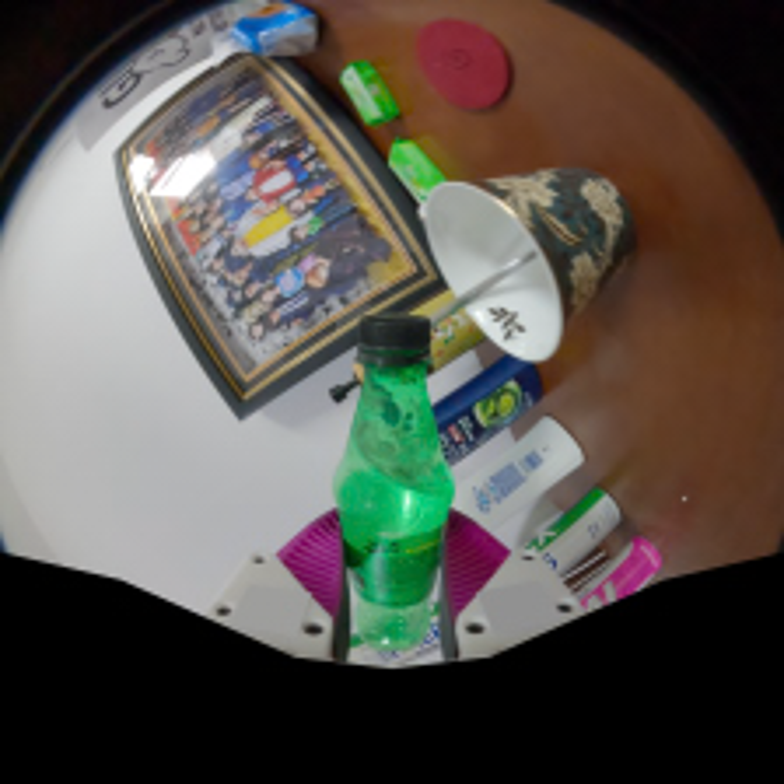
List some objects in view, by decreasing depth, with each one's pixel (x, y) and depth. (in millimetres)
framed group photo: [264, 222], 323 mm
blue package: [505, 390], 320 mm
green and white tube: [561, 544], 278 mm
small green box: [411, 166], 237 mm

